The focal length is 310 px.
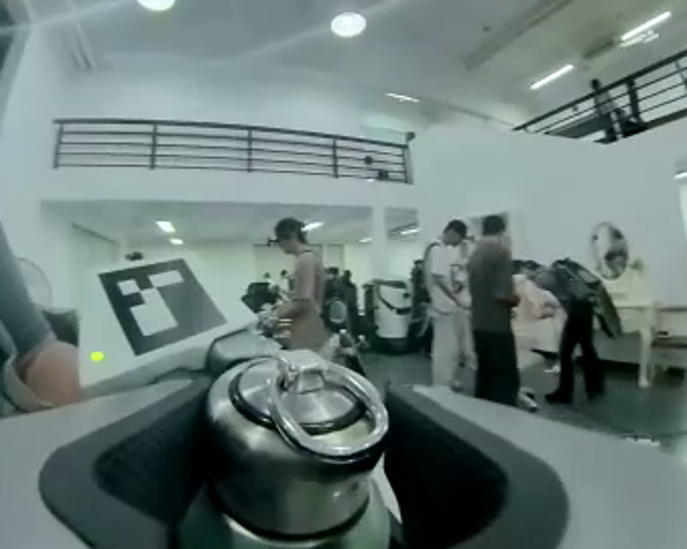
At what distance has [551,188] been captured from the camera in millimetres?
3300

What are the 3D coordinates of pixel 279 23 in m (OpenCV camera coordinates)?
(-0.943, -4.069, 3.926)

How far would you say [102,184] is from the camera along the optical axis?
342.7 centimetres

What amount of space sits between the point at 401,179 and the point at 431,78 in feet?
8.65

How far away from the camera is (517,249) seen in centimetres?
371.4

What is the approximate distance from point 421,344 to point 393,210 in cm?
242.1

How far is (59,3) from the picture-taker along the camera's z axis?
209.2 cm

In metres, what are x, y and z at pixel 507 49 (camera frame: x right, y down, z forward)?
(3.625, -4.556, 5.162)

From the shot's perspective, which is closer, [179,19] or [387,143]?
[179,19]

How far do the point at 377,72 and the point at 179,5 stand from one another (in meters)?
3.95

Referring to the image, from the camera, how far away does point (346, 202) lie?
5.07m

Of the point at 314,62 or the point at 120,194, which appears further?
the point at 314,62

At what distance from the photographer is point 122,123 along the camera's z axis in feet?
11.60

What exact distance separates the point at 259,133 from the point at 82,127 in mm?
2839

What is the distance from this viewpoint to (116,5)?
261.7cm

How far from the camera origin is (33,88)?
2.42 meters

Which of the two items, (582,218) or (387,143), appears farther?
(387,143)
